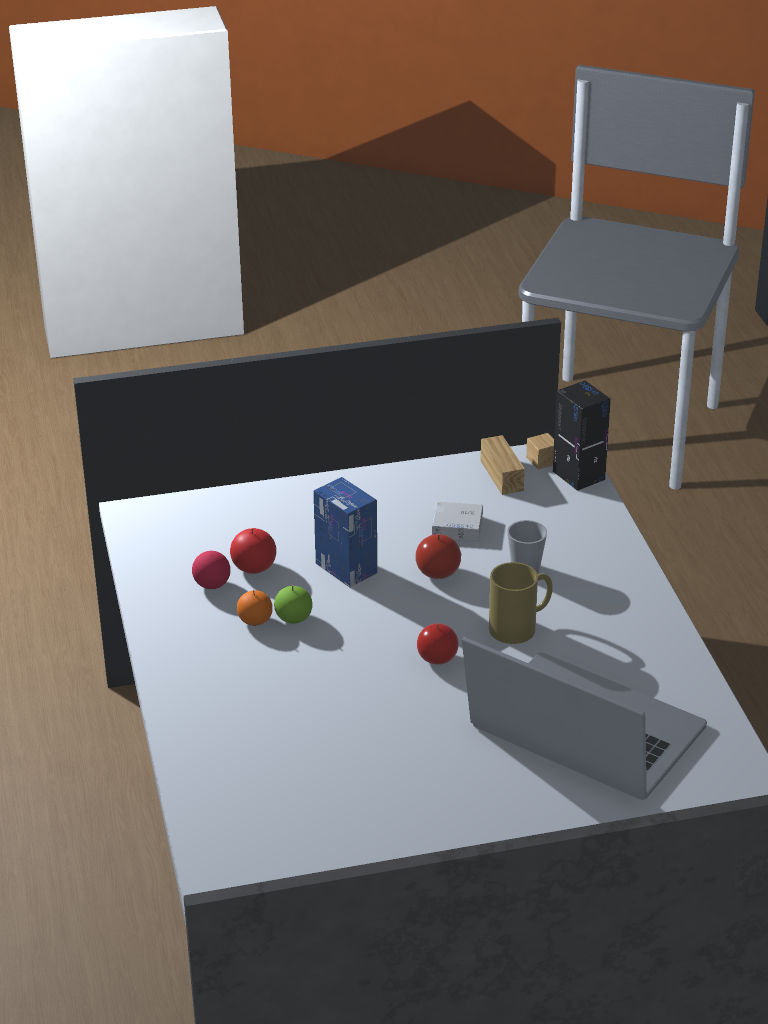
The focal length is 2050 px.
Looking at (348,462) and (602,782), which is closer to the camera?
(602,782)

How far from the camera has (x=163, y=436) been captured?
3957 mm

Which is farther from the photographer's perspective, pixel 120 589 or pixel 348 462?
pixel 348 462

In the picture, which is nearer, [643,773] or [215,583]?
[643,773]

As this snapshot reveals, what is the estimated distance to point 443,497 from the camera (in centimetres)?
376.0

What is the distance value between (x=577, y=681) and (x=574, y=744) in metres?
0.22

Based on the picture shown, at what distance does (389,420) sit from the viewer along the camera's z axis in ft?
13.31

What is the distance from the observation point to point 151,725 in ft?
10.66

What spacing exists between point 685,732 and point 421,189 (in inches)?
128.06

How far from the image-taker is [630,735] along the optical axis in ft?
9.88

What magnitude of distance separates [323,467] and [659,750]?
45.62 inches

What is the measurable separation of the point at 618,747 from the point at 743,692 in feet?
4.16

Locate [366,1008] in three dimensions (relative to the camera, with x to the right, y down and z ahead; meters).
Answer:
(-0.025, 0.707, 2.913)

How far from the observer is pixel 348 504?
347.0cm

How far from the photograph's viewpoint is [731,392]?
5.21 meters

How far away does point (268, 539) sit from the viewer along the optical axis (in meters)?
3.55

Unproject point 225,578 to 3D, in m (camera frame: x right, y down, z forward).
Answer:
(-0.272, 0.114, 3.513)
